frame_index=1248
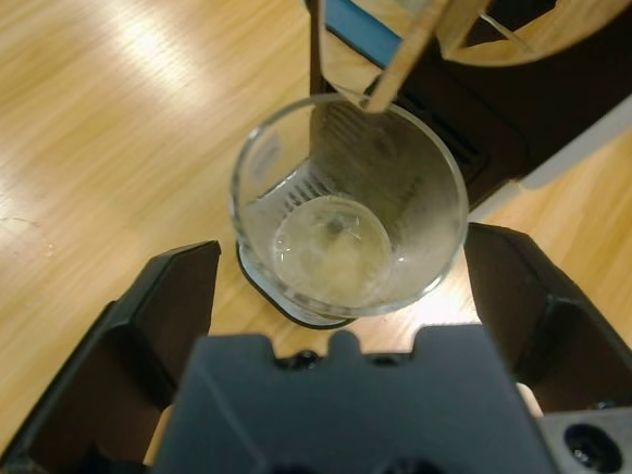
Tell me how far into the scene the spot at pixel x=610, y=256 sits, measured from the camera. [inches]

8.5 inches.

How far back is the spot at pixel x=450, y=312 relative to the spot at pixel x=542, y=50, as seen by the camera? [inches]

5.0 inches.

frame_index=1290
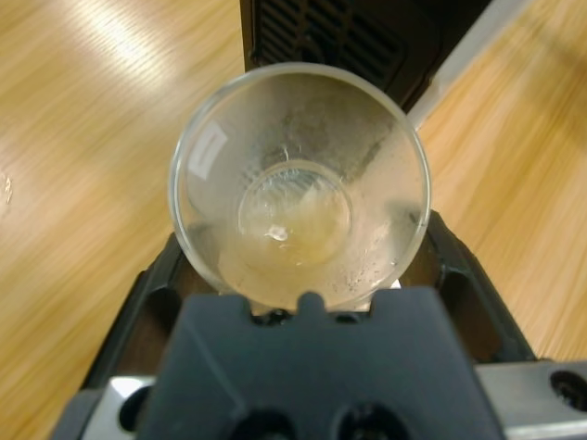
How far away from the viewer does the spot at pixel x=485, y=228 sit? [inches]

8.1 inches.

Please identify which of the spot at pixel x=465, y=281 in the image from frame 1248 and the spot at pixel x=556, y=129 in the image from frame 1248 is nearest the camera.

The spot at pixel x=556, y=129 in the image from frame 1248.

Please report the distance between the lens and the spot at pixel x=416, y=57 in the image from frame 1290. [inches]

3.6 inches.

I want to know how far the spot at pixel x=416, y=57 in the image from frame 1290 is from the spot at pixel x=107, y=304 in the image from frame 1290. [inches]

7.6 inches.

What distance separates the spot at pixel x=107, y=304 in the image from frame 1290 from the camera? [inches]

6.3 inches.

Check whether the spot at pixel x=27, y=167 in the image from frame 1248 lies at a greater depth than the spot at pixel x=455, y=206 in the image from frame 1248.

Yes.

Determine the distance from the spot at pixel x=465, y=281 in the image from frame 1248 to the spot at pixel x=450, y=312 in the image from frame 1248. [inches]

0.9 inches.

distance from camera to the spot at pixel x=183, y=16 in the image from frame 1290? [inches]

8.7 inches.

